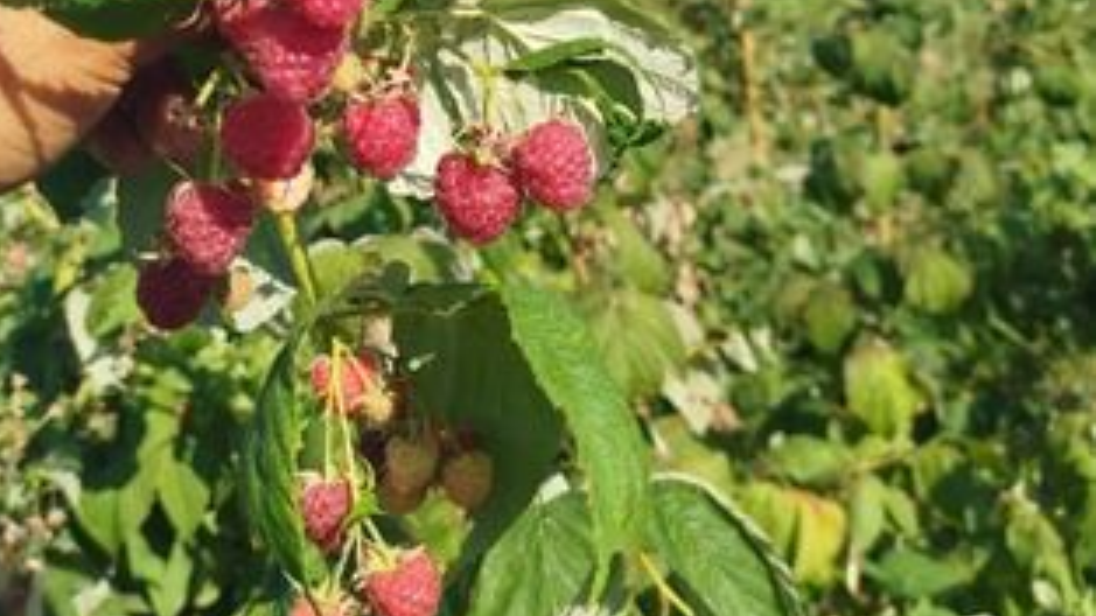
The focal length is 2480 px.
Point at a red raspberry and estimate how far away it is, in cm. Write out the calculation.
Pixel: (281, 47)
Edges: (215, 1), (330, 82)
Apparent span = √((330 − 215)² + (82 − 1)²) = 141 px
Actual span ≈ 2.4 cm
Depth = focal length × actual span ÷ apparent span = 2480 × 2.4 ÷ 141 = 42.2 cm
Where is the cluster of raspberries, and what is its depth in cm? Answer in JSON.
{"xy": [355, 502], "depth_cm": 47.0}
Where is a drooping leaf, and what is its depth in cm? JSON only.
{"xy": [530, 607], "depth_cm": 48.3}
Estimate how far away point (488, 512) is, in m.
0.497
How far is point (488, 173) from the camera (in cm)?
47.1
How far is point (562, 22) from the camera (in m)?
0.480
